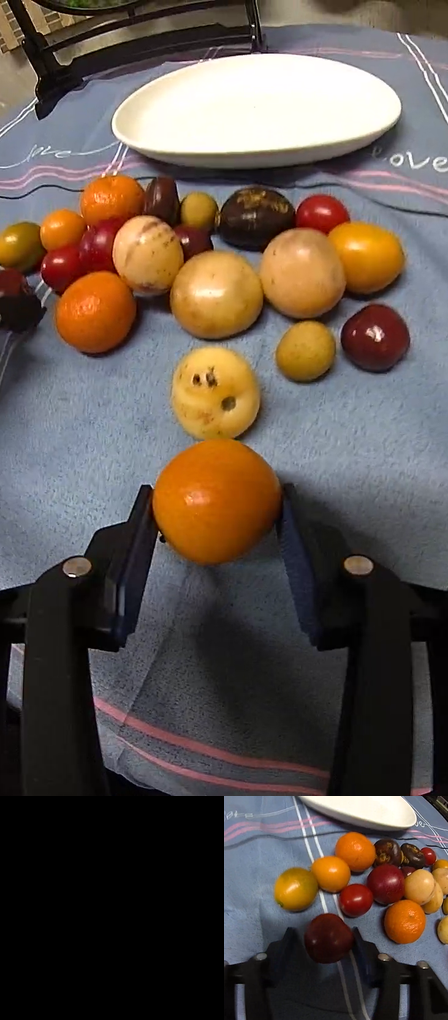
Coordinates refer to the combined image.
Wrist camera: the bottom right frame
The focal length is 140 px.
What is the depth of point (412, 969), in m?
0.064
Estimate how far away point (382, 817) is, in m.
0.214
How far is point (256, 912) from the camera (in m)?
0.121
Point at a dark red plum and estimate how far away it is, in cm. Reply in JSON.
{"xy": [328, 937], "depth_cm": 9.2}
